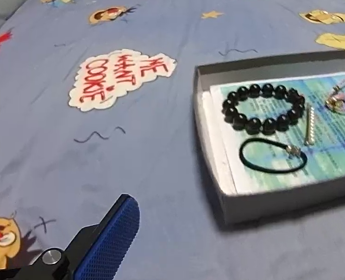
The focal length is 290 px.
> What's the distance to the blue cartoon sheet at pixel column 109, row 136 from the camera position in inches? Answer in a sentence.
The camera is separated from the blue cartoon sheet at pixel column 109, row 136 by 11.9 inches.
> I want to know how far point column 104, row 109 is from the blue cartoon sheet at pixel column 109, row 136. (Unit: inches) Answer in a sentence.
The direct distance between point column 104, row 109 and the blue cartoon sheet at pixel column 109, row 136 works out to 2.0 inches.
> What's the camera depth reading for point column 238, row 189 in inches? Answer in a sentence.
From where the picture was taken, point column 238, row 189 is about 8.9 inches away.
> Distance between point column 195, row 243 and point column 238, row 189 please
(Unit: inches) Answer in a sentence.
Between point column 195, row 243 and point column 238, row 189, the distance is 2.3 inches.
